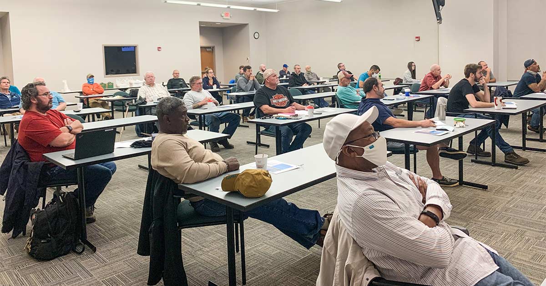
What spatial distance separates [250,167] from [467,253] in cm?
142

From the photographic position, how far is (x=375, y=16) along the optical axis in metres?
13.7

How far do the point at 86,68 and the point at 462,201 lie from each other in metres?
11.6

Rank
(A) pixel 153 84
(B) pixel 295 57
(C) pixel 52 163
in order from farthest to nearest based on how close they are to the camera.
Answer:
(B) pixel 295 57 → (A) pixel 153 84 → (C) pixel 52 163

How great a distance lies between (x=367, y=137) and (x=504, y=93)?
798 cm

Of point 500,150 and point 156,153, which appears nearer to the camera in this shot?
point 156,153

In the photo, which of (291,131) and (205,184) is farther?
(291,131)

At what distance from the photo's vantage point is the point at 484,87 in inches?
225

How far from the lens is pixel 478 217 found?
12.0 feet

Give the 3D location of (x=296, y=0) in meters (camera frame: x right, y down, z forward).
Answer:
(0.84, -5.09, 15.92)

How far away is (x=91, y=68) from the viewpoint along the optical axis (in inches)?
509

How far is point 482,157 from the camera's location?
225 inches

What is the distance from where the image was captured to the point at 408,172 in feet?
6.88

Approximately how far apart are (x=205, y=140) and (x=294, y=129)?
6.65 ft

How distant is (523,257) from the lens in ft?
9.56

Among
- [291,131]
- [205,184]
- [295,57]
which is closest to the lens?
[205,184]

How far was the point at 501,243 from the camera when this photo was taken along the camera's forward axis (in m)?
3.15

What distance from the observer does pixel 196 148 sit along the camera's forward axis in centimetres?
264

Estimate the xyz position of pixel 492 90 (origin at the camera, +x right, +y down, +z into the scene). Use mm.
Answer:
(5035, -1203, 10188)

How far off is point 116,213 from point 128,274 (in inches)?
51.7

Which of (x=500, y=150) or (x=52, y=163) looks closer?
(x=52, y=163)

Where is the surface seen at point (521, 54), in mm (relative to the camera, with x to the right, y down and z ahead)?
(6364, -2257, 11414)

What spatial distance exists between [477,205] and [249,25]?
14.1 meters
